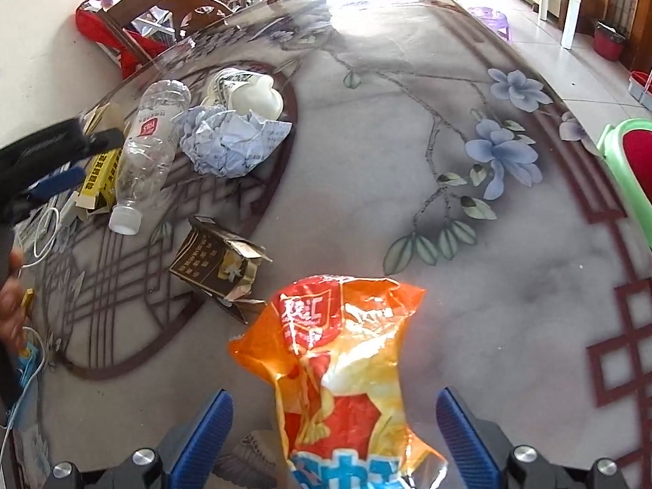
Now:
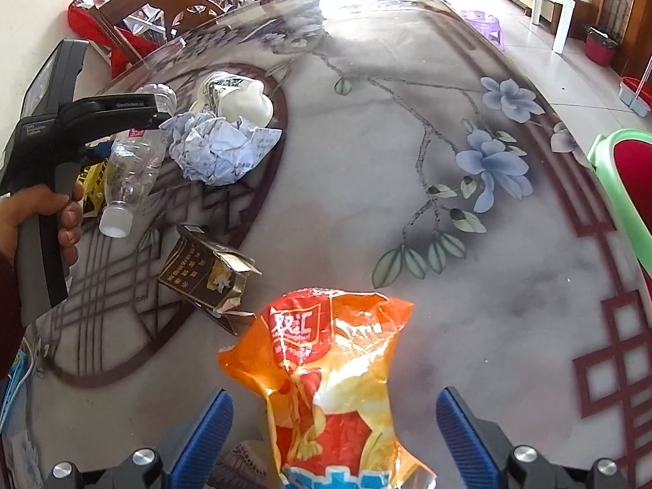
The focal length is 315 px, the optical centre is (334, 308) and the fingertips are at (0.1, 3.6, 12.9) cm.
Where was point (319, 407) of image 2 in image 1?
[328, 389]
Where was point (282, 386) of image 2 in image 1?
[291, 370]
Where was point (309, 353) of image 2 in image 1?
[319, 338]
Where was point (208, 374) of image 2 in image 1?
[218, 363]
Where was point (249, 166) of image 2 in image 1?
[260, 158]
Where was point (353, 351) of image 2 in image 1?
[363, 335]
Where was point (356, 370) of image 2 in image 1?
[366, 353]
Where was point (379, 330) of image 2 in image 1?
[390, 314]
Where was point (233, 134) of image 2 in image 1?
[244, 127]
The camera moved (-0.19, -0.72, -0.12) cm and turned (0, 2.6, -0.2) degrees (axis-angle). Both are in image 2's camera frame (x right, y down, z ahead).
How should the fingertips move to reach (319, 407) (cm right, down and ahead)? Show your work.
Same point in image 1: (328, 389)
Lens distortion: too large to triangulate
Estimated depth: about 11.1 cm
Right of the camera = (x - centre x) * depth / focal length = (319 - 334) * 11.1 / 315 = -0.5 cm
Down from the camera = (y - centre y) * depth / focal length = (407 - 308) * 11.1 / 315 = 3.5 cm
Offset = (right, down, depth) - fingertips = (-0.5, 3.5, 11.1) - (0.1, 3.6, 12.9) = (-0.6, -0.1, -1.8) cm
Would the fingertips close on that exact spot? yes
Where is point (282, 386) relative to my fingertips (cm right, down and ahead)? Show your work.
Same point in image 1: (291, 370)
Lens distortion: small
Corrected for the turn = (291, 370) rotated by (0, -2.6, 0.2) degrees = (276, 370)
Disparity in y = 370 - 386 = -16 px
Pixels from centre = 370 - 308 = 62 px
Depth = (focal length * move down - pixels from centre * move ahead) / disparity = (315 * (-0.72) - 62 * (-0.12)) / (-16) = (-226.8 - (-7.44)) / (-16) = -219.36 / (-16) = 13.7 cm
Right of the camera = (x - centre x) * depth / focal length = (282 - 334) * 13.7 / 315 = -2.3 cm
Down from the camera = (y - centre y) * depth / focal length = (386 - 308) * 13.7 / 315 = 3.4 cm
Offset = (right, down, depth) - fingertips = (-2.3, 3.4, 13.7) - (0.1, 3.6, 12.9) = (-2.4, -0.2, 0.8) cm
Would the fingertips close on that exact spot? maybe
